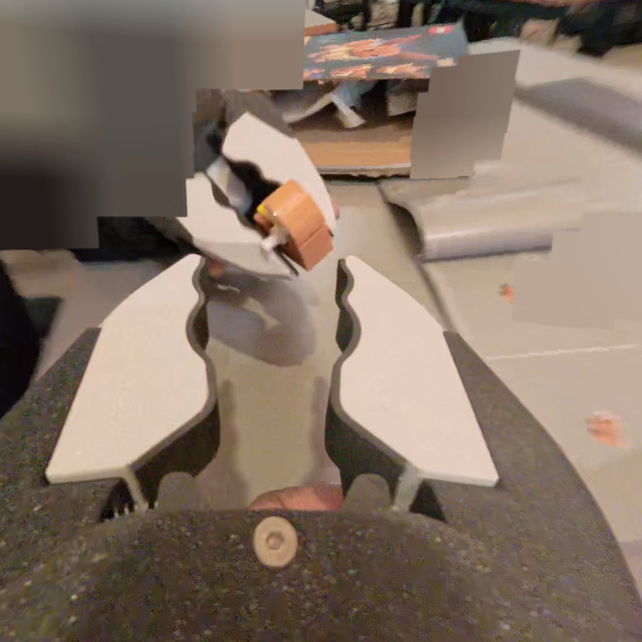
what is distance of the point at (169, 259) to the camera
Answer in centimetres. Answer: Maybe 32.6 cm.
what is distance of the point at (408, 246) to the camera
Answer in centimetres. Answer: Its depth is about 32.0 cm.
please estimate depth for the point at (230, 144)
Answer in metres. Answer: The camera is 0.186 m from the point at (230, 144).
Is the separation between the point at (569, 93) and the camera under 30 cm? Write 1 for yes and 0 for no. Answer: 0
